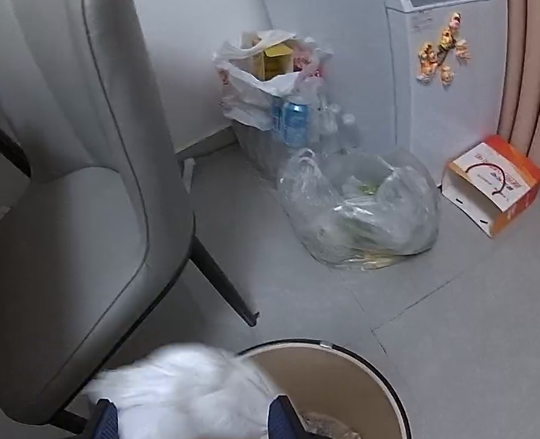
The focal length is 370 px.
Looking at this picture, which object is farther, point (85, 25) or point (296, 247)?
point (296, 247)

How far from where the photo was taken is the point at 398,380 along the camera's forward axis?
704mm

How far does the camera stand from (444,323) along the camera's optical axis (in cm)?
76.8

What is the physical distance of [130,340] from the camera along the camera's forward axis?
2.835 feet

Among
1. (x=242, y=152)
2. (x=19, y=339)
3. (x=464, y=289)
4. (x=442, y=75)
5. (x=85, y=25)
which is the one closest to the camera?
(x=85, y=25)

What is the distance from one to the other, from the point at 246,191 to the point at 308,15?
561 mm

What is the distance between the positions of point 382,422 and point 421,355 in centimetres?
44.8

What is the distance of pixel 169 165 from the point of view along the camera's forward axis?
1.423 feet

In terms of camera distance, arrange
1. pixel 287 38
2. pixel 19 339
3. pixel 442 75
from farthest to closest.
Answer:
pixel 287 38 > pixel 442 75 > pixel 19 339

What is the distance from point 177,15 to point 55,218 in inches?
27.97

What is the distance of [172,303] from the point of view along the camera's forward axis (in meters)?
0.923

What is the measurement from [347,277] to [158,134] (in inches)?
24.52

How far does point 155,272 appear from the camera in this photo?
1.544 ft

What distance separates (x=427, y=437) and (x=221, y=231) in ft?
2.461

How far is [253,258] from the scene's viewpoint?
0.972 meters

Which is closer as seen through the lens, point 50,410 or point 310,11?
point 50,410

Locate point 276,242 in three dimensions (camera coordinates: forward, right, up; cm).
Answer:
(99.4, 1.6, -6.2)

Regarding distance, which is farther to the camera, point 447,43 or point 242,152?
point 242,152

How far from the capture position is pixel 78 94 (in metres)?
0.533

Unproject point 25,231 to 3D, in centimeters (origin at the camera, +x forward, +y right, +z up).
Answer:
(57.0, -43.3, -0.3)

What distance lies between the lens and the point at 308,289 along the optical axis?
0.885m

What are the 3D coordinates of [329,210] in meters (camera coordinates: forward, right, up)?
(0.817, 0.131, 0.024)

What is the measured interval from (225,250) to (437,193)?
0.571 metres
